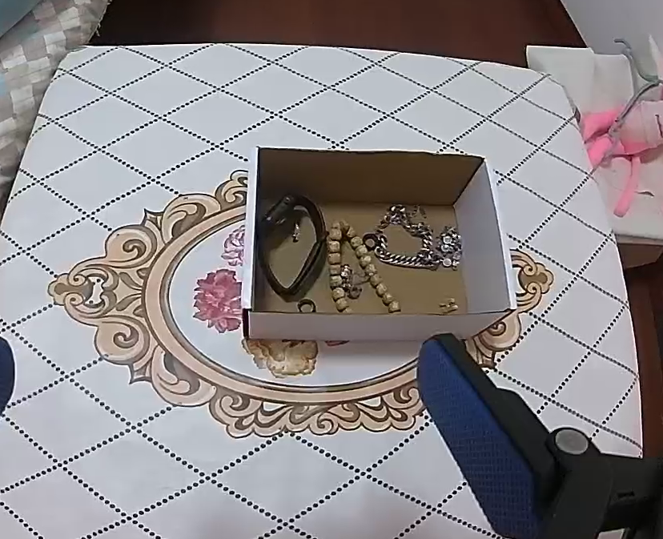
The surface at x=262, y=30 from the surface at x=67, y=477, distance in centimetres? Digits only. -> 106.2
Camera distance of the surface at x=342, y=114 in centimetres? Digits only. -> 43.8
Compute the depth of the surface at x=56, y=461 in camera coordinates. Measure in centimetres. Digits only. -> 29.2
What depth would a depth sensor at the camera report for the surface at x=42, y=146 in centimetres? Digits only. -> 37.9
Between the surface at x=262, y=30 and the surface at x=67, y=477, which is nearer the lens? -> surface at x=67, y=477
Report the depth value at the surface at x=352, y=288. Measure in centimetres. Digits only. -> 37.0
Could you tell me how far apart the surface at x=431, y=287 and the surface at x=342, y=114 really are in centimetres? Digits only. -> 17.7
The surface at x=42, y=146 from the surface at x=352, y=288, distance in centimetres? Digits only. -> 30.2
